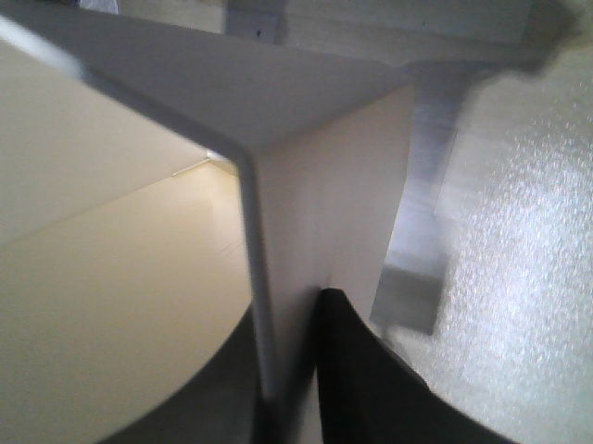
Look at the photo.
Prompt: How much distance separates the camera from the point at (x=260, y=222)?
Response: 0.070m

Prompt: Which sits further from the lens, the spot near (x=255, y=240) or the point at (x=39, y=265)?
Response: the point at (x=39, y=265)

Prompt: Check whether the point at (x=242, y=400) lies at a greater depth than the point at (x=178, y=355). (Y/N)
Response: N

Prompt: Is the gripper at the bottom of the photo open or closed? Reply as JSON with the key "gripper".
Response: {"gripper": "closed"}

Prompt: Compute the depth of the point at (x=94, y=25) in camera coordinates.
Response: 0.122m

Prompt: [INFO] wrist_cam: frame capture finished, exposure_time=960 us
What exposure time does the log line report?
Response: The log line reports an exposure time of 960 us.

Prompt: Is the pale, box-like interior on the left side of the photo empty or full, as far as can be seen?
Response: Empty, as far as visible

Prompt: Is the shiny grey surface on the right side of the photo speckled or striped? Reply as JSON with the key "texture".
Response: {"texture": "speckled"}

